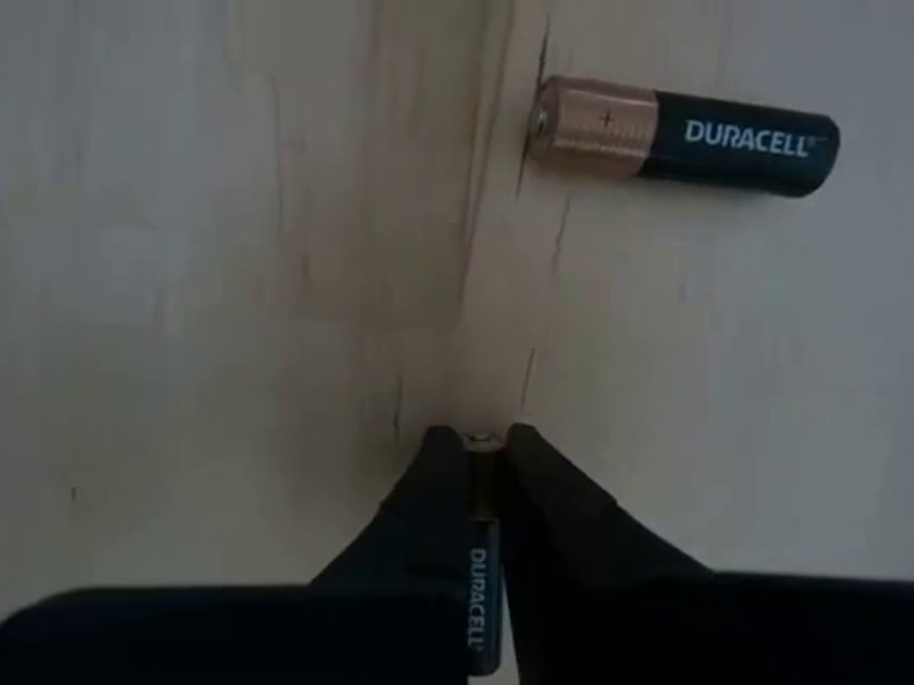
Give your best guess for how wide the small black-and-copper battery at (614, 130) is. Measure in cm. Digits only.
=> 1.3
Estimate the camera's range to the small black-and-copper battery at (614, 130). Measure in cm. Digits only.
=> 9.4
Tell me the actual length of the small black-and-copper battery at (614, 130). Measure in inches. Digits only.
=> 1.9
